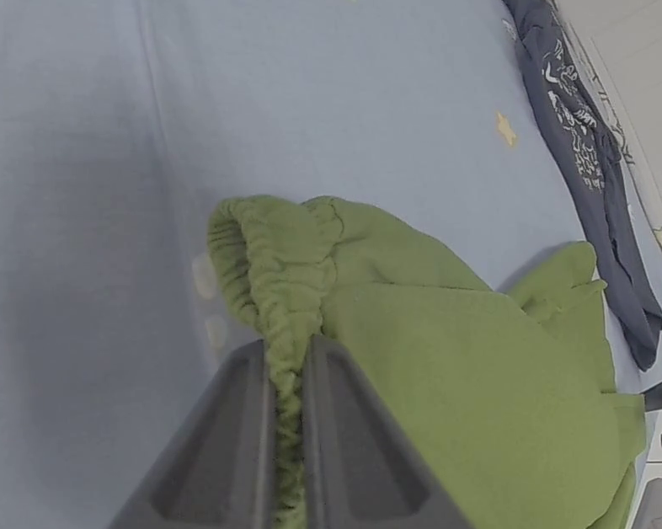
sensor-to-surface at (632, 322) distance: 50.1 cm
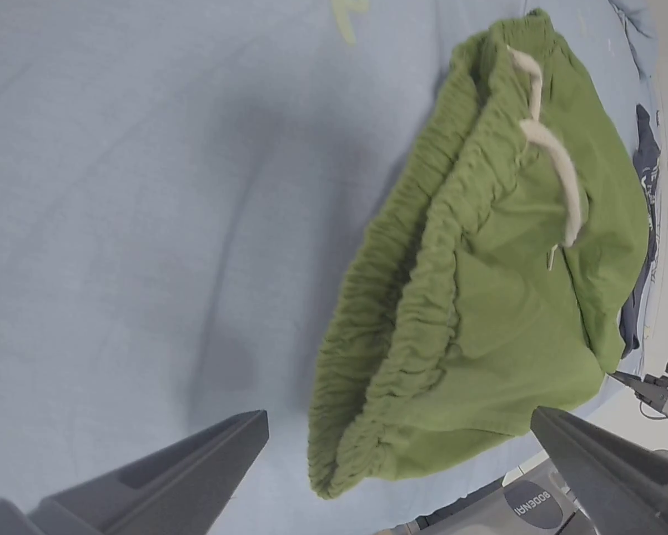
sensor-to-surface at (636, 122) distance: 39.1 cm
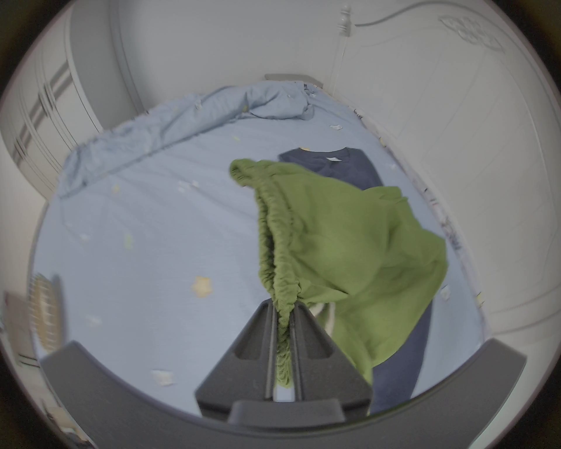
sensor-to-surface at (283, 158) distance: 35.9 cm
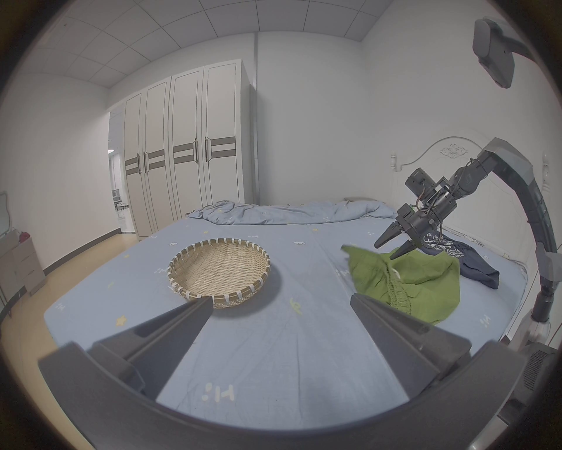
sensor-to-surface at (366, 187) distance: 189.5 cm
